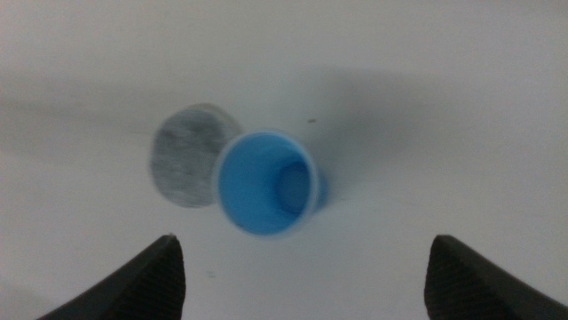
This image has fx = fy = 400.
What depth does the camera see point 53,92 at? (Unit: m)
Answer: 0.421
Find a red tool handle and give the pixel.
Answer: No red tool handle in view.
